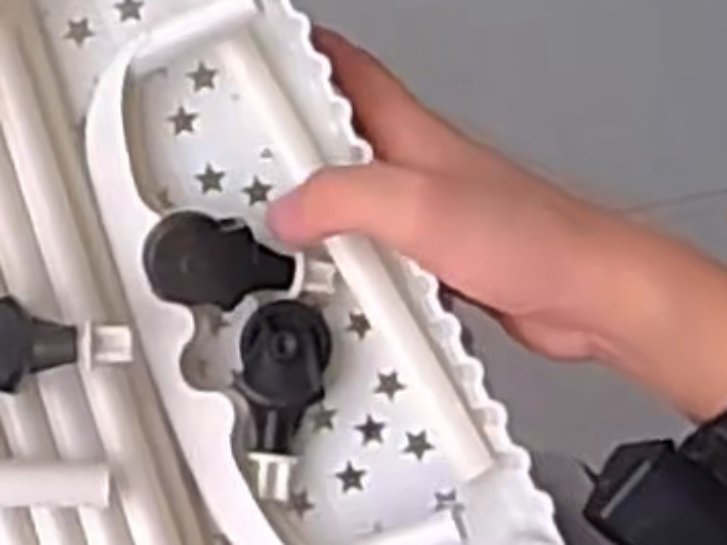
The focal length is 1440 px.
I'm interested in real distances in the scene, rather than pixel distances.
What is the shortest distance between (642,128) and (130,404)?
1470mm

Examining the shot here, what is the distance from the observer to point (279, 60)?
0.469 metres

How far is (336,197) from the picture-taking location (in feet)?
1.433

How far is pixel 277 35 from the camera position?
46.4 centimetres

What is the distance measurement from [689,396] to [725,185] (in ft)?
4.623

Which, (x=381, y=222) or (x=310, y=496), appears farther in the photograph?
(x=310, y=496)

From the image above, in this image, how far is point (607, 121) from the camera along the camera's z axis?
1.852m

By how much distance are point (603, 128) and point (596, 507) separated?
4.770ft

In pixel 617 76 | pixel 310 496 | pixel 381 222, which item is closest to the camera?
pixel 381 222

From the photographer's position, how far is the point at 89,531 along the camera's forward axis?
1.444 ft

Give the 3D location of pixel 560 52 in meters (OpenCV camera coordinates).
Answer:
(0.256, -0.286, 1.861)

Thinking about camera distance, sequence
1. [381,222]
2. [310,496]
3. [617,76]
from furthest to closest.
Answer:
1. [617,76]
2. [310,496]
3. [381,222]

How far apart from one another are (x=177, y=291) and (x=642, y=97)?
144.2 cm

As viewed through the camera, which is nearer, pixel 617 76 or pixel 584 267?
pixel 584 267

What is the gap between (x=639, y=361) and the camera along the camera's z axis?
0.441 meters

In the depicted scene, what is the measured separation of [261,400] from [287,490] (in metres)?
0.030

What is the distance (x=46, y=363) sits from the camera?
1.420 ft

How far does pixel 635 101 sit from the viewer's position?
1823 mm

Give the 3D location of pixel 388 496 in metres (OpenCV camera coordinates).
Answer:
(0.008, 0.072, 0.471)

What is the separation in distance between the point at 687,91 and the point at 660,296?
142.1 cm

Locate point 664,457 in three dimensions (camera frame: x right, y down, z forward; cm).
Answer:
(9.0, 5.5, 43.3)

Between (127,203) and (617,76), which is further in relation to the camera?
(617,76)

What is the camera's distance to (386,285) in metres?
0.469
